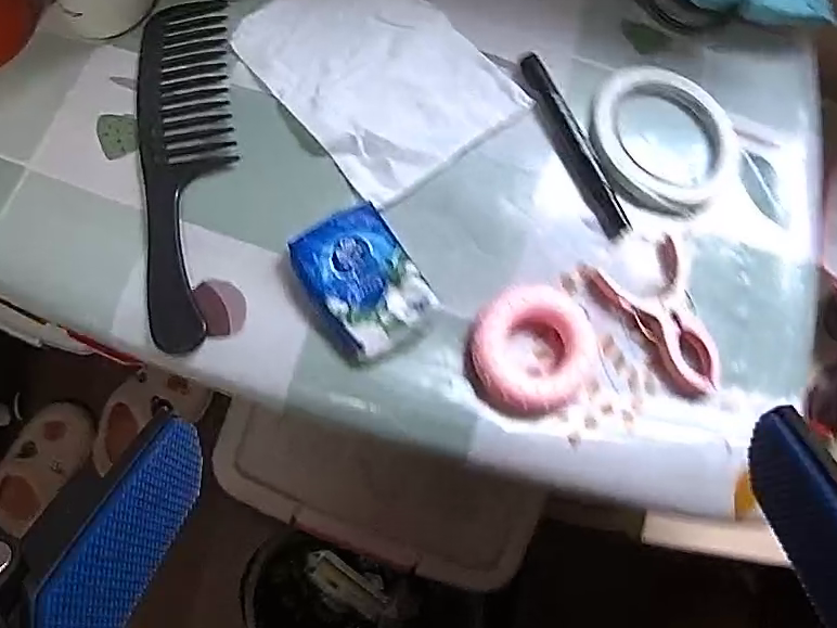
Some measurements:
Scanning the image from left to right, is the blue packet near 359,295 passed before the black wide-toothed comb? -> No.
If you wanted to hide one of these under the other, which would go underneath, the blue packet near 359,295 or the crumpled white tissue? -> The blue packet.
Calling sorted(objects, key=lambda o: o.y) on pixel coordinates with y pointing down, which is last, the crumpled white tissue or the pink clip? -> The pink clip.
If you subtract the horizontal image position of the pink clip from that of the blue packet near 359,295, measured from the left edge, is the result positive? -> No.
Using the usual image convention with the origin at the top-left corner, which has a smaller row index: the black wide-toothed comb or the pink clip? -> The black wide-toothed comb.
